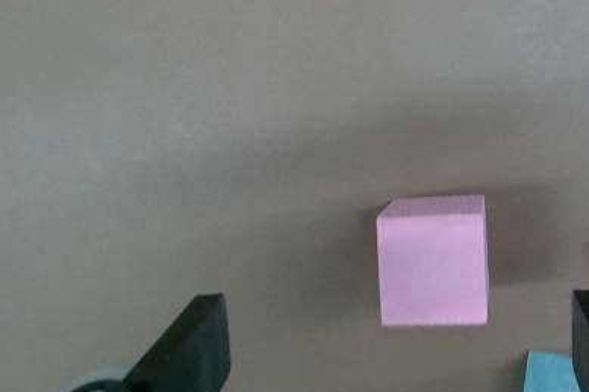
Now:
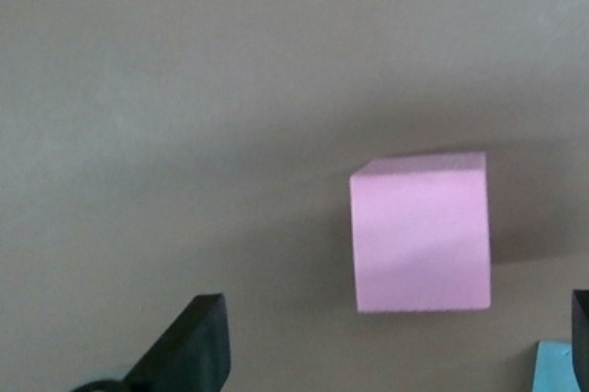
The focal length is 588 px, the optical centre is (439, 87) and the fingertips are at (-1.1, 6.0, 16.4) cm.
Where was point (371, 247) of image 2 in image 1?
[393, 274]
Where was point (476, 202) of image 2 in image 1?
[477, 236]
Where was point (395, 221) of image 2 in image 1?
[413, 253]
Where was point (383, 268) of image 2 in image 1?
[403, 291]
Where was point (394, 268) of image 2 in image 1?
[411, 291]
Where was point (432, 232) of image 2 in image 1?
[441, 262]
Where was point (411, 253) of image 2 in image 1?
[424, 279]
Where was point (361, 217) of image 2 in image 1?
[385, 250]
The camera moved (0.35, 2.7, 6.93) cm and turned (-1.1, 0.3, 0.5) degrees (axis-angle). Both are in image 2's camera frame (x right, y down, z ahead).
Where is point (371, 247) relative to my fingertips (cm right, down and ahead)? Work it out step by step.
Match in image 1: (393, 274)
Lens distortion: small
Corrected for the turn = (393, 274) rotated by (1.1, -0.3, -0.5) degrees = (392, 262)
Shift in x = 392 - 371 = 21 px
Pixels from centre = 392 - 439 = -47 px
Depth = (focal length × move right - pixels from centre × move ahead) / shift = (588 × 0.35 - (-47) × 6.93) / 21 = (205.8 - (-325.71)) / 21 = 531.51 / 21 = 25.3 cm
Right of the camera = (x - centre x) × depth / focal length = (371 - 439) × 25.3 / 588 = -2.9 cm
Down from the camera = (y - centre y) × depth / focal length = (247 - 87) × 25.3 / 588 = 6.9 cm
Offset = (right, down, depth) - fingertips = (-2.9, 6.9, 25.3) - (-1.1, 6.0, 16.4) = (-1.8, 0.9, 8.9) cm
Between the fingers? no
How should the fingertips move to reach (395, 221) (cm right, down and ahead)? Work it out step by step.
Match in image 1: (413, 253)
Lens distortion: small
Corrected for the turn = (413, 253) rotated by (1.1, -0.3, -0.5) degrees = (411, 241)
Shift in y = 241 - 221 = 20 px
Pixels from centre = 241 - 87 = 154 px
Depth = (focal length × move down - pixels from centre × move ahead) / shift = (588 × 2.7 - 154 × 6.93) / 20 = (1587.6 - 1067.22) / 20 = 520.38 / 20 = 26.0 cm
Right of the camera = (x - centre x) × depth / focal length = (395 - 439) × 26.0 / 588 = -1.9 cm
Down from the camera = (y - centre y) × depth / focal length = (221 - 87) × 26.0 / 588 = 5.9 cm
Offset = (right, down, depth) - fingertips = (-1.9, 5.9, 26.0) - (-1.1, 6.0, 16.4) = (-0.8, -0.1, 9.6) cm
Between the fingers? no
